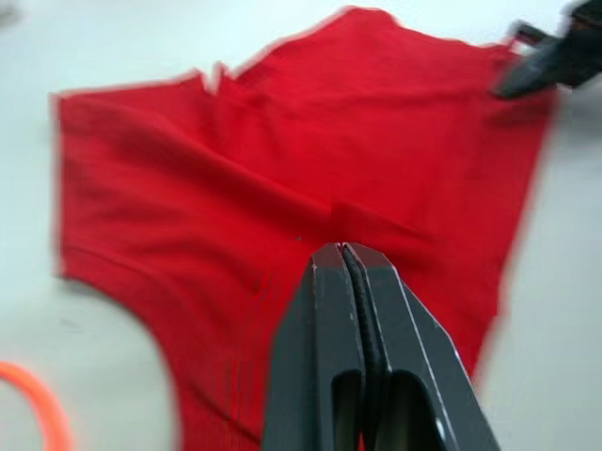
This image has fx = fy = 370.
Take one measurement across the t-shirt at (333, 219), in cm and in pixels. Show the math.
Physical size ≈ 30.4 cm
Edge pixels: (101, 290), (537, 158)
Apparent size = √((537 - 101)² + (290 - 158)²) = 456 px
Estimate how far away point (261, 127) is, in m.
0.293
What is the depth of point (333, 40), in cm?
37.3
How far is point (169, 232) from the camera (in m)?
0.226
